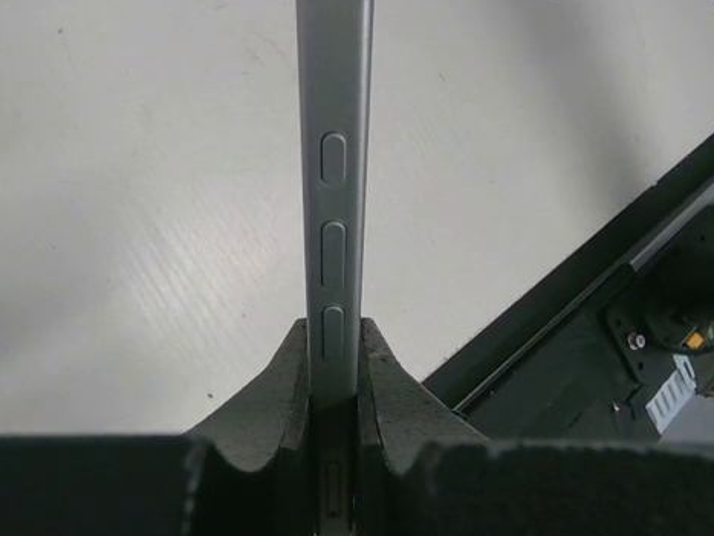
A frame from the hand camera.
Comparing the point at (450, 338) and the point at (708, 242), the smaller distance from the camera belongs to the point at (450, 338).
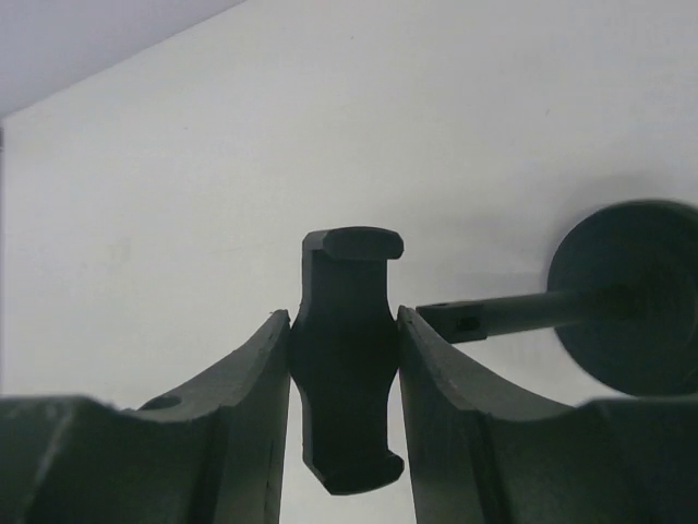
Comparing the point at (425, 212) and the point at (271, 133), the smaller distance from the camera belongs to the point at (425, 212).
